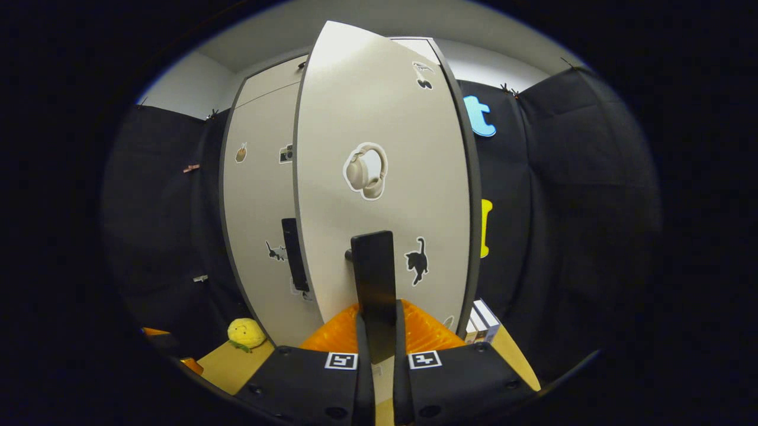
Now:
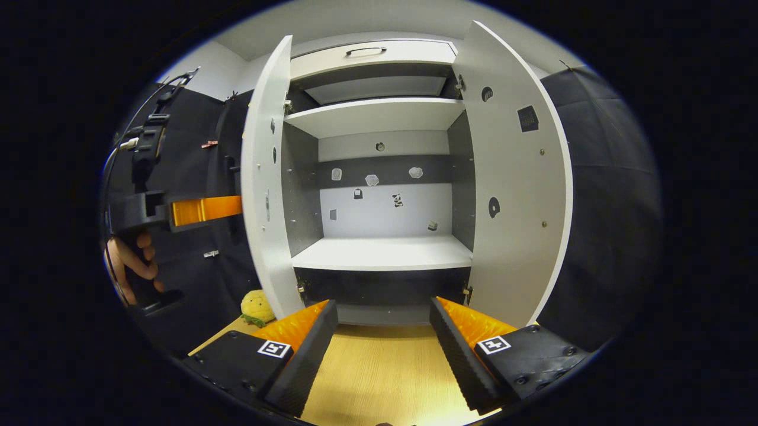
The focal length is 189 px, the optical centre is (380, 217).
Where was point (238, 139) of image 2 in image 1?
[219, 167]
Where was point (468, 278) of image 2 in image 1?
hidden
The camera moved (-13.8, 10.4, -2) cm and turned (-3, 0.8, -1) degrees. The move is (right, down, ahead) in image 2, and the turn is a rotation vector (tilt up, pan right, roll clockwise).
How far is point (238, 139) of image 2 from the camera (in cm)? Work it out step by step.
In image 1: (219, 167)
Lens distortion: too large to triangulate
Depth by eye: about 71.9 cm
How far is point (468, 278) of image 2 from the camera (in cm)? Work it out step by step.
In image 1: hidden, so can't triangulate
Depth by eye: about 44.9 cm
